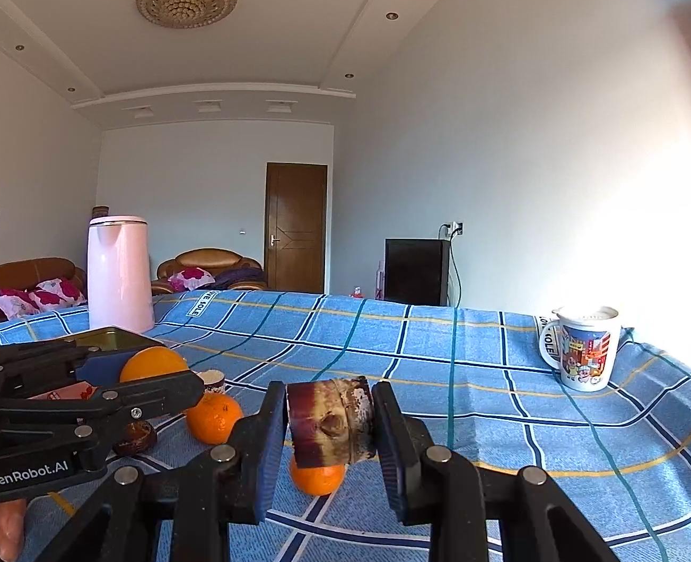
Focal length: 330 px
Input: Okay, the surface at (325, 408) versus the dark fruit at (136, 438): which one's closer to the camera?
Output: The surface at (325, 408).
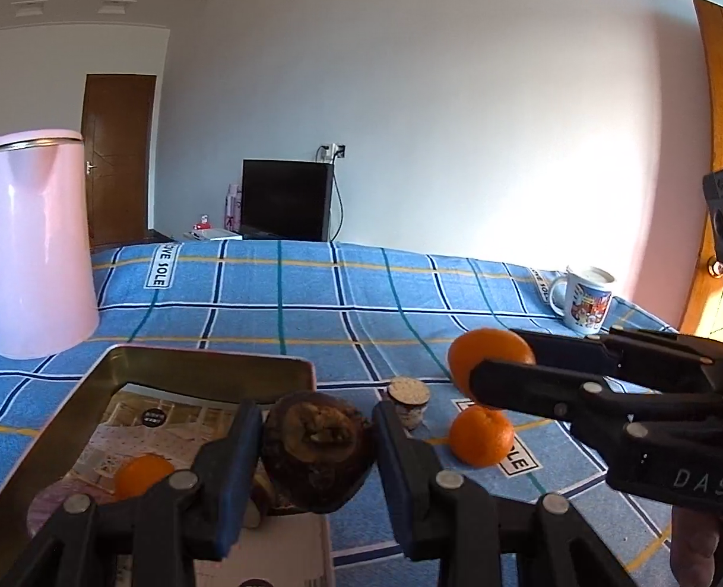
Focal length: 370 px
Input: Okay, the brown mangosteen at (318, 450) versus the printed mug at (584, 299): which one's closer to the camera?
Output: The brown mangosteen.
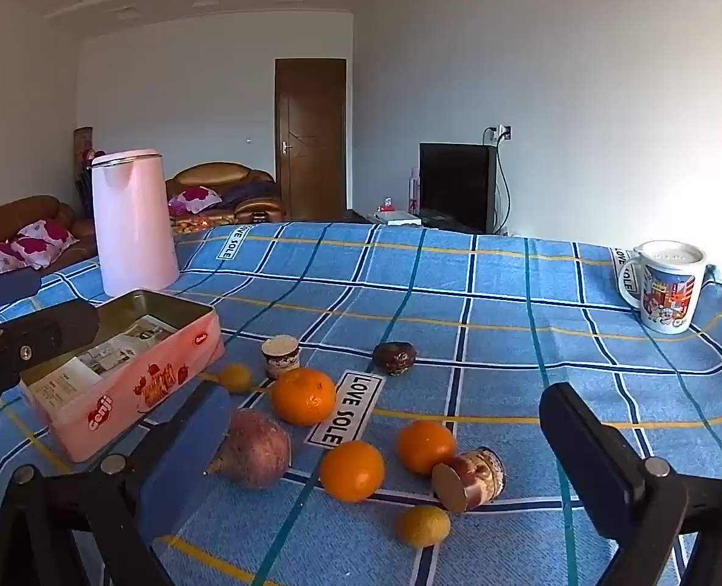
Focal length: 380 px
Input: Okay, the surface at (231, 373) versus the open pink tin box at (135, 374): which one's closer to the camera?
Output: The open pink tin box at (135, 374).
